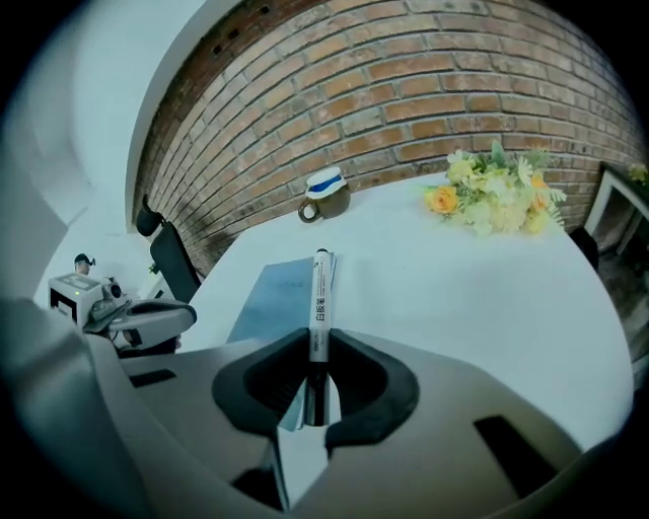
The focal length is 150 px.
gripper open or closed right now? Closed around something
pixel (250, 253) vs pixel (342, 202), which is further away pixel (250, 253)
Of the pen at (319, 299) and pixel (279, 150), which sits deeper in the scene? pixel (279, 150)
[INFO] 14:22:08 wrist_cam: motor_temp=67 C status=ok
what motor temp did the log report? 67 C
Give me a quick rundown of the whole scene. A gripper is holding a white and black marker above a white table with a blue folder or booklet on it. Yellow and white flowers and a brown jar with a white and blue top sit further back, against a brick wall. Off to the left there's a black chair and some white equipment.
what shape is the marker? Long, thin cylinder
